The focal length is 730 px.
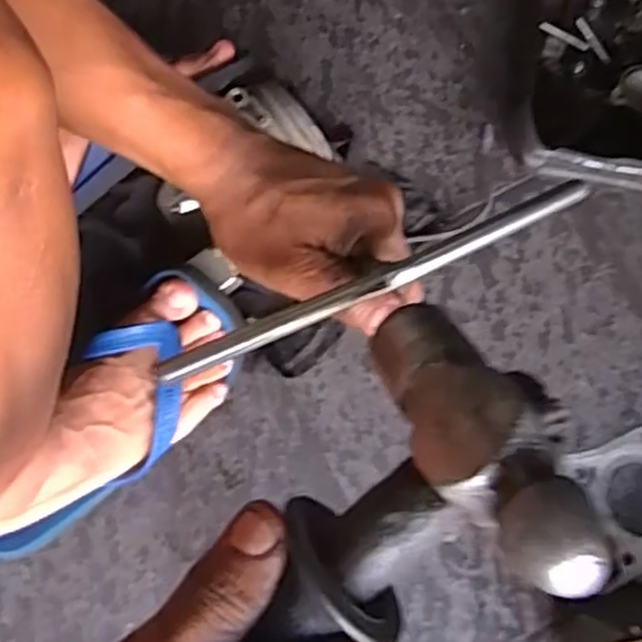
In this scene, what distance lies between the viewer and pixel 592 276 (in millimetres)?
622

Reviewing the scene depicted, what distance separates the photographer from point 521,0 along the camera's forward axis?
66.8 cm

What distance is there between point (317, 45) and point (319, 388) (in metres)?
0.32

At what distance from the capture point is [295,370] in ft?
1.96

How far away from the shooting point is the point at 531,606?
577mm

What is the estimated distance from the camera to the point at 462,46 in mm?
658

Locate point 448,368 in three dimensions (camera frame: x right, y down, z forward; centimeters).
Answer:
(4.1, 1.3, 24.1)

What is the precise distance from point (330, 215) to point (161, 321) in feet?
0.90

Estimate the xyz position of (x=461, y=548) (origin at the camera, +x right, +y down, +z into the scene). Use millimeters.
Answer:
(104, 163, 584)

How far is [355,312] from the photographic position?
1.068ft

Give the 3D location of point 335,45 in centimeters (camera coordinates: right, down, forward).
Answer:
(1.3, -26.3, 66.0)

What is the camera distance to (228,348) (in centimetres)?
29.1

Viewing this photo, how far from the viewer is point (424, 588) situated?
22.82 inches

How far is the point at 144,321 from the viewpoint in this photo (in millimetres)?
562
